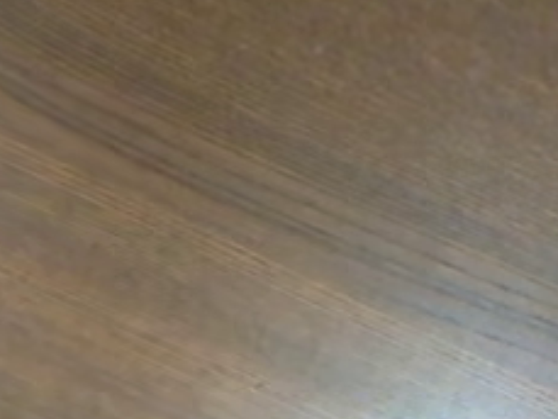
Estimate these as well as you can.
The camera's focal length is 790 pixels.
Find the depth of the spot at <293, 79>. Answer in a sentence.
From the viewpoint of this photo, the spot at <293, 79> is 0.296 m away.
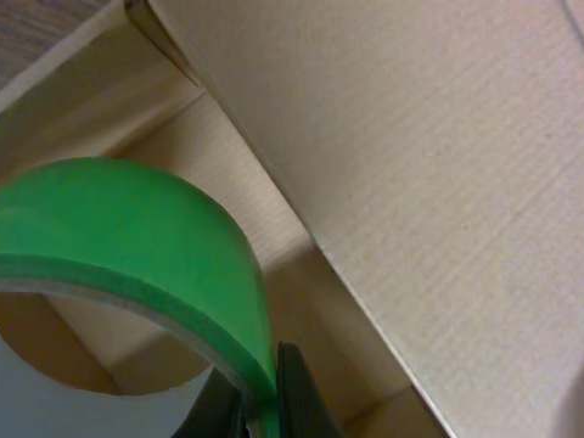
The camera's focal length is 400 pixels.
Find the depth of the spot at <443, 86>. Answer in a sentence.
From the viewpoint of this photo, the spot at <443, 86> is 0.113 m away.
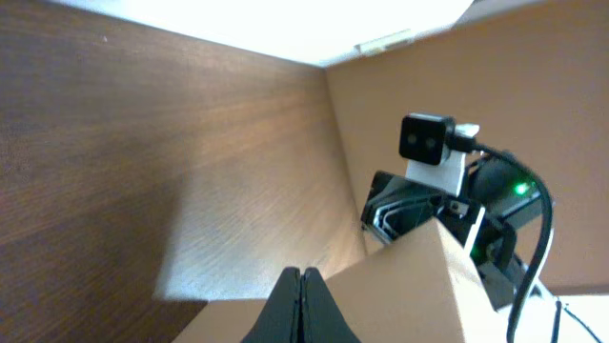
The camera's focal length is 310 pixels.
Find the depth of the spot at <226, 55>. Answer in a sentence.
From the viewpoint of this photo, the spot at <226, 55> is 0.427 m away.
